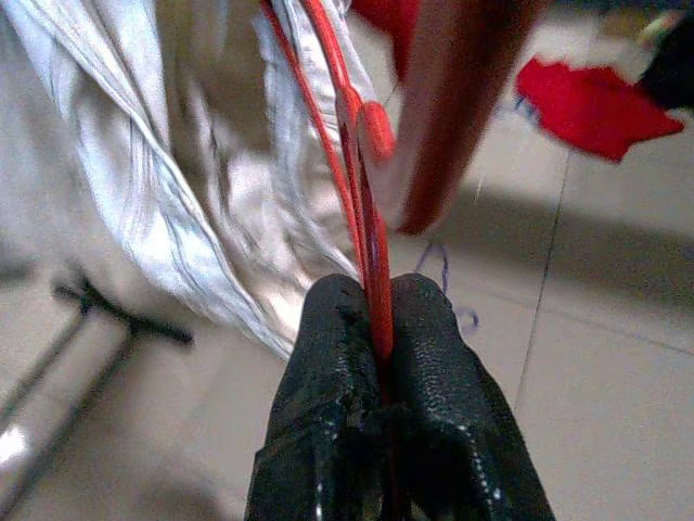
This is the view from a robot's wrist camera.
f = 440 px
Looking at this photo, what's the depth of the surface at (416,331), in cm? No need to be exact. 7 cm
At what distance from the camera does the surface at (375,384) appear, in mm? 63 mm
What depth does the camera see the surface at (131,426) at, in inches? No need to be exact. 34 in
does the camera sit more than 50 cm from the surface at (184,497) yep
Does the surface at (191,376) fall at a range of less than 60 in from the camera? yep
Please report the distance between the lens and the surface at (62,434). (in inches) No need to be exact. 34 in
